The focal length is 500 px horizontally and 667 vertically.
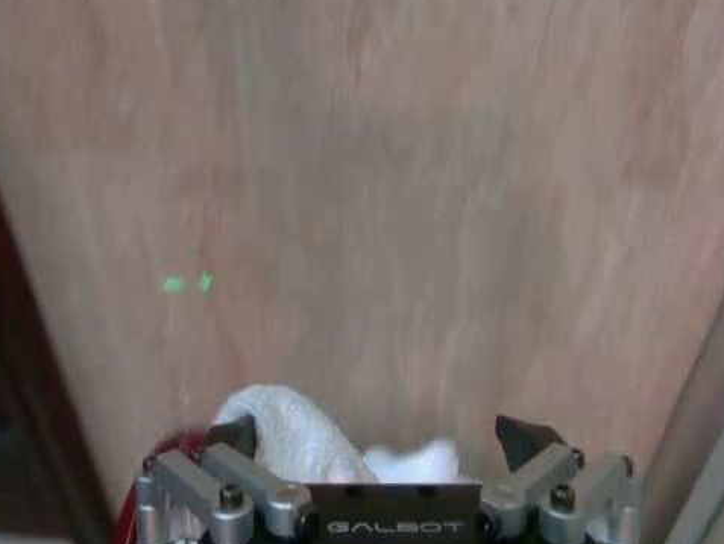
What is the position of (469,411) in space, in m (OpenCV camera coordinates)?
(0.097, 0.095, 0.447)

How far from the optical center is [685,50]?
30.7 centimetres

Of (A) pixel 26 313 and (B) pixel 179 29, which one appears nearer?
(B) pixel 179 29

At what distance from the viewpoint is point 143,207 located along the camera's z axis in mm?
393

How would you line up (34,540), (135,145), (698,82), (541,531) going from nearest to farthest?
(541,531) < (698,82) < (135,145) < (34,540)

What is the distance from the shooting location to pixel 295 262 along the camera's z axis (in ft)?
1.332

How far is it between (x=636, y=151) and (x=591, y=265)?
0.074m

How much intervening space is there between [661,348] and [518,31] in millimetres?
243

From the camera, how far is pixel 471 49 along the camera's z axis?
0.319m

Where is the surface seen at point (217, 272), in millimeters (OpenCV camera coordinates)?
(-124, 0, 416)

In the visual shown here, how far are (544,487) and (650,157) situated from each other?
0.272 meters

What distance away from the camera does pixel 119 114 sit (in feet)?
1.176

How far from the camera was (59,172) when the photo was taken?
1.263 feet

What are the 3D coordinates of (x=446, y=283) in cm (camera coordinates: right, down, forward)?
(6.9, 0.7, 40.3)

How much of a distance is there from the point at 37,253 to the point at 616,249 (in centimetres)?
48.6

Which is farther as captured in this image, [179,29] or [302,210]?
[302,210]

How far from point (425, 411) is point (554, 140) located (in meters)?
0.209

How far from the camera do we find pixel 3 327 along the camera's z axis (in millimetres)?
437

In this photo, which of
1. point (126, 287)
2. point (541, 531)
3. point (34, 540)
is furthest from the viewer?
point (34, 540)

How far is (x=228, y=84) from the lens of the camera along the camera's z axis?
1.125 feet

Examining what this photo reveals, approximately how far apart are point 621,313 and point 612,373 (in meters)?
0.046

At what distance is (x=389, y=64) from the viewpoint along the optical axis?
12.88 inches

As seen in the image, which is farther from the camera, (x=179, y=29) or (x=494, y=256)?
(x=494, y=256)
